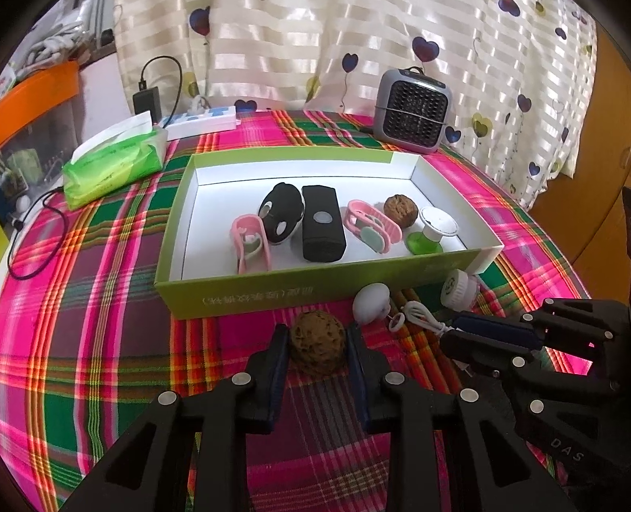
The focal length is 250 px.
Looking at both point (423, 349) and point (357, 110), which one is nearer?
point (423, 349)

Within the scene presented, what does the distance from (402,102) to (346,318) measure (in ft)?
1.11

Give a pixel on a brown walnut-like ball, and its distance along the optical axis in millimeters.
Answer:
(316,344), 102 millimeters

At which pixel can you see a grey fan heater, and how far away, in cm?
(415, 109), 31.2 cm

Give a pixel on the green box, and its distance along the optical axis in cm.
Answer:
[276,295], 12.6 cm

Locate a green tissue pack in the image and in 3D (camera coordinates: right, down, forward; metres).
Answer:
(114, 164), at (-0.225, -0.107, 0.197)

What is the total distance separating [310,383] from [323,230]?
0.09 metres

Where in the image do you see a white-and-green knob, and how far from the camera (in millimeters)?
[433, 232], 167 millimeters

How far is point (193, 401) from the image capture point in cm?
6.5

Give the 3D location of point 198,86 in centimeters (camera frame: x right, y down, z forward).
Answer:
(-22.0, -32.5, 35.1)

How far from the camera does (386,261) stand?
127 mm

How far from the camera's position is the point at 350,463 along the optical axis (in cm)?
8.6

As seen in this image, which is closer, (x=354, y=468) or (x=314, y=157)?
(x=354, y=468)

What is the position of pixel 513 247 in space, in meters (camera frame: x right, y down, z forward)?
(0.231, -0.013, 0.221)

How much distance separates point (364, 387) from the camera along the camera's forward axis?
0.07 meters

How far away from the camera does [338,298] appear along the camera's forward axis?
0.14m

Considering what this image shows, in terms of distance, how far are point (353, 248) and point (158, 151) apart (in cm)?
23.4

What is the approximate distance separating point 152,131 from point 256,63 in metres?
0.25

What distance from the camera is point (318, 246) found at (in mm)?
154

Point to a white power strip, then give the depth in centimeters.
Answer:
(204, 121), 31.8 centimeters

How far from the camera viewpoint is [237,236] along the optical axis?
152 mm

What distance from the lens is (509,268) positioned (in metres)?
0.20

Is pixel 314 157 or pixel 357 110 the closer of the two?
pixel 314 157
